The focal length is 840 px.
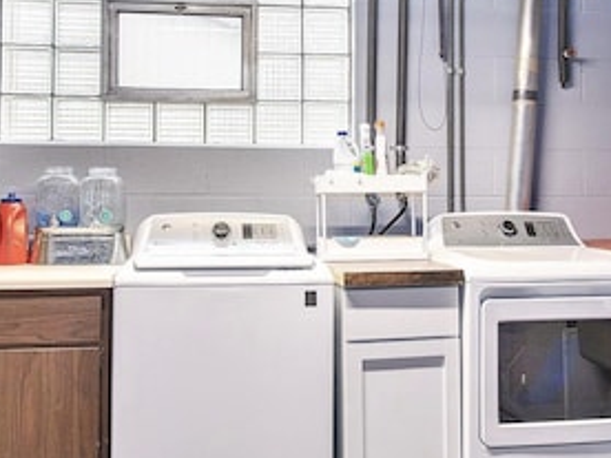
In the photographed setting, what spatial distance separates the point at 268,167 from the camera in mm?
3620

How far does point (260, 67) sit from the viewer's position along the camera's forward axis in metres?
3.67

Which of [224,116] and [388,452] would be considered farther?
[224,116]

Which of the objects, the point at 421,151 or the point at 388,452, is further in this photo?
the point at 421,151

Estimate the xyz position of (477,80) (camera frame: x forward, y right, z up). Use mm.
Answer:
(3718, 771, 667)

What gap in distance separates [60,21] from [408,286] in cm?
191

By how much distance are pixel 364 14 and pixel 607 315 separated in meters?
1.70

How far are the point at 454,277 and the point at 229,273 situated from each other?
75 cm

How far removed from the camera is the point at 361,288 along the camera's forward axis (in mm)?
2776

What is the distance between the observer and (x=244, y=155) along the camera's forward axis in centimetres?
361

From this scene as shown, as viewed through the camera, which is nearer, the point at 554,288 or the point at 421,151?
the point at 554,288

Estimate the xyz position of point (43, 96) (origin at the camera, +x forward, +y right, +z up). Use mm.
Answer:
(3580, -1096, 562)

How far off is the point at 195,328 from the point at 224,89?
1.28 metres

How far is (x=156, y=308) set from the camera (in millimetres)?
2739

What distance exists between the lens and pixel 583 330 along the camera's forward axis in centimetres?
283

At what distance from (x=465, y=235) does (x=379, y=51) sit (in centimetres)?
95

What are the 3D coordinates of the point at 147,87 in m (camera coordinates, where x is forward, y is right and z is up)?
(3.60, -0.67, 0.61)

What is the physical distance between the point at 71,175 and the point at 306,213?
98 centimetres

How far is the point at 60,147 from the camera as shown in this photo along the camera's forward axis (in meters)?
3.51

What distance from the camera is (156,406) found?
275 centimetres

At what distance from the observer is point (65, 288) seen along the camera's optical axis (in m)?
2.82
